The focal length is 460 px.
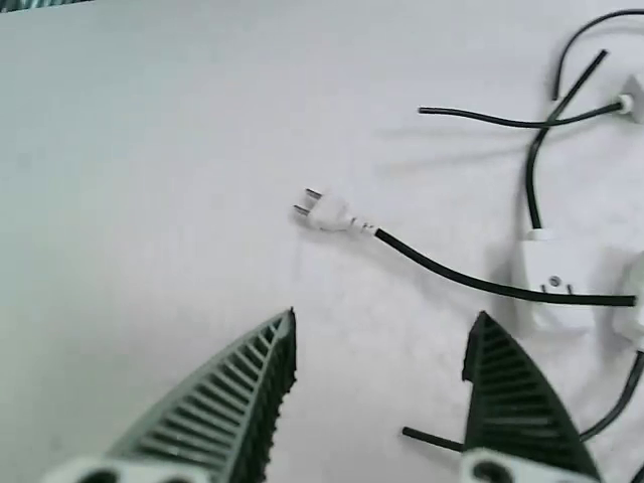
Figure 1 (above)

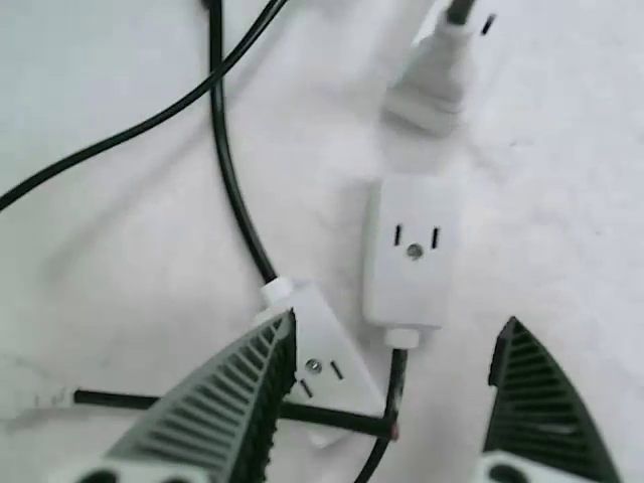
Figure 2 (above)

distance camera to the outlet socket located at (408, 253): 143 mm
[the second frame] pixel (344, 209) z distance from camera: 143 mm
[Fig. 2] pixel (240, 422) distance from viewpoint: 89 mm
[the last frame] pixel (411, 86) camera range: 136 mm
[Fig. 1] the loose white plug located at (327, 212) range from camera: 233 mm
